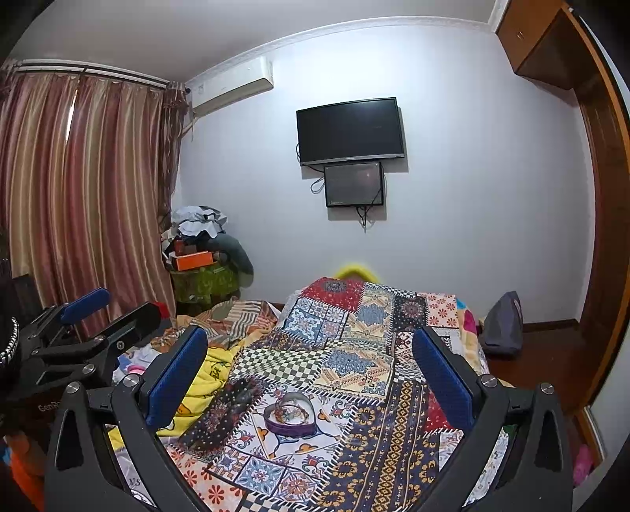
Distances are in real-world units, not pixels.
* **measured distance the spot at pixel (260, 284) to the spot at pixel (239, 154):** 1.1 meters
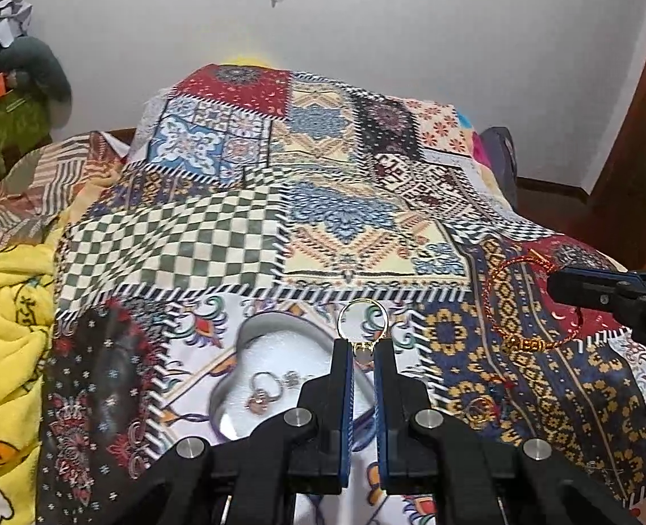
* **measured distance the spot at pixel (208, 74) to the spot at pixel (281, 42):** 0.7 meters
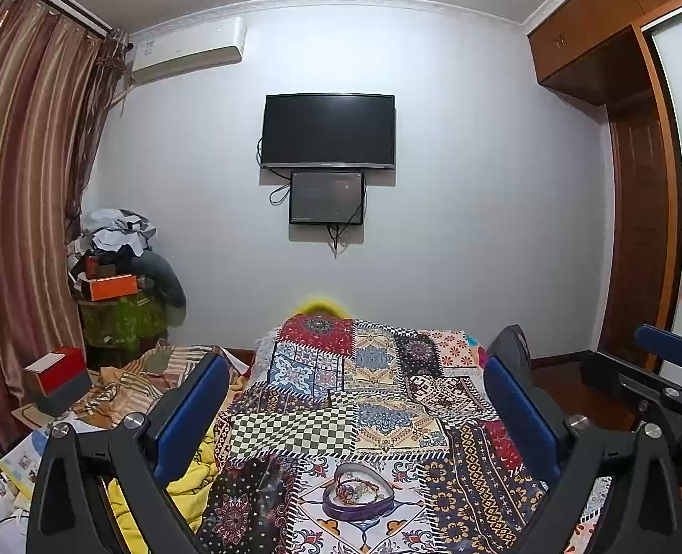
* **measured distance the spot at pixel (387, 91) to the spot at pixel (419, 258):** 1.0 meters
